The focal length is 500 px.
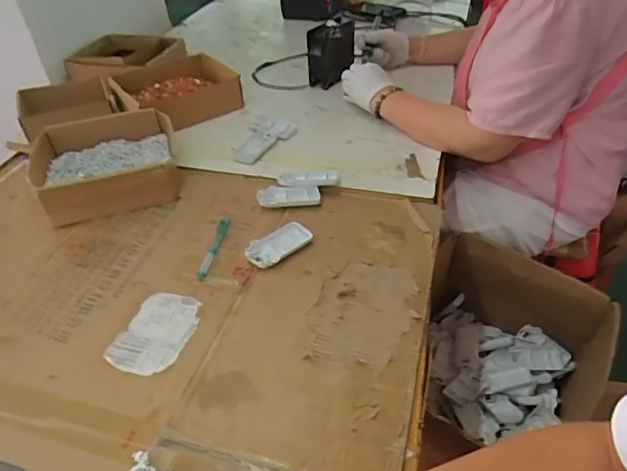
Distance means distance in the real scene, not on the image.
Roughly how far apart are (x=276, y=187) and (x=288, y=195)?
0.026m

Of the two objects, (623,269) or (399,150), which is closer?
(399,150)

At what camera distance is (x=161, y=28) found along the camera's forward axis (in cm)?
150.0

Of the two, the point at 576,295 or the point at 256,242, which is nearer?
the point at 256,242

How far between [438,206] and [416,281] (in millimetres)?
163

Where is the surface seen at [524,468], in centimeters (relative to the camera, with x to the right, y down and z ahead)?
(16.1, 17.8, 37.7)

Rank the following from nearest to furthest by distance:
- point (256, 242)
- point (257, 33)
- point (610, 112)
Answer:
point (256, 242)
point (610, 112)
point (257, 33)

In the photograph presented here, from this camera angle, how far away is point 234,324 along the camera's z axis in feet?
1.930

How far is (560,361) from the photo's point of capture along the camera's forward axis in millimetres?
869

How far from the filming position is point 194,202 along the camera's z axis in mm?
779

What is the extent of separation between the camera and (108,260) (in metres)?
0.686

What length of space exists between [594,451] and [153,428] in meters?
0.397

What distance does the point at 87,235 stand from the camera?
724 mm

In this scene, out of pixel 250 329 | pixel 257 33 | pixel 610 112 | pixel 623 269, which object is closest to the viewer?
pixel 250 329

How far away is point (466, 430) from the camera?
0.770 meters

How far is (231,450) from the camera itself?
48.1 centimetres

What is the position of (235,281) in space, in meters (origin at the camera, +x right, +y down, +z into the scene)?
(-0.101, 0.060, 0.643)

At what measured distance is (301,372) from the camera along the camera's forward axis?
0.543 m

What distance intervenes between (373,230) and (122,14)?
4.013 feet

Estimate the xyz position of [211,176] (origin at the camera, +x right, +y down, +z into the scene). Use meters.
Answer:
(-0.167, -0.096, 0.820)

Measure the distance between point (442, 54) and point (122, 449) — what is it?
91.3 cm

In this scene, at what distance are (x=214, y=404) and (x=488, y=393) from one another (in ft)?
1.638
